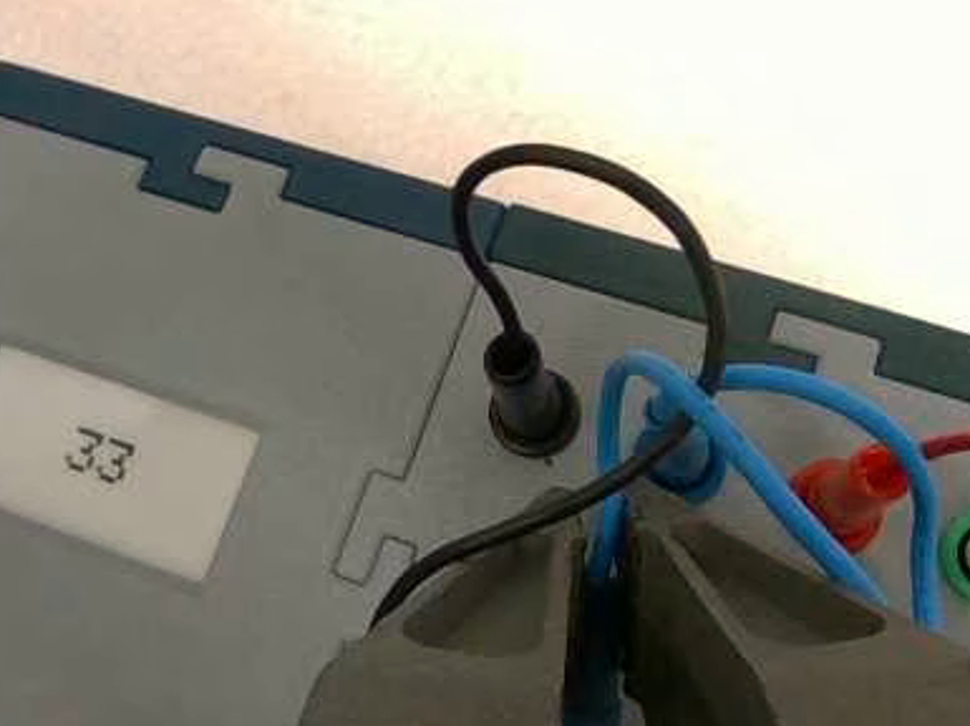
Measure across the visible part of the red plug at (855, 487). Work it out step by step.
Real size: about 1.2 cm
Endpoints: (828, 456), (885, 520)
Apparent size = sqrt((885 - 828)^2 + (520 - 456)^2) = 86 px
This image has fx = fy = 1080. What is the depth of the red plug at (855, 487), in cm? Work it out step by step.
Depth = focal length * real size / apparent size = 1080 * 1.2 / 86 = 15.1 cm
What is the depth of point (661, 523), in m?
0.121
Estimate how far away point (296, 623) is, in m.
0.163
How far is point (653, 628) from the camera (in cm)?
11.6
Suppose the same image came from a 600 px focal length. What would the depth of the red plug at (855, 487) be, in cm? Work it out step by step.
Depth = focal length * real size / apparent size = 600 * 1.2 / 86 = 8.4 cm
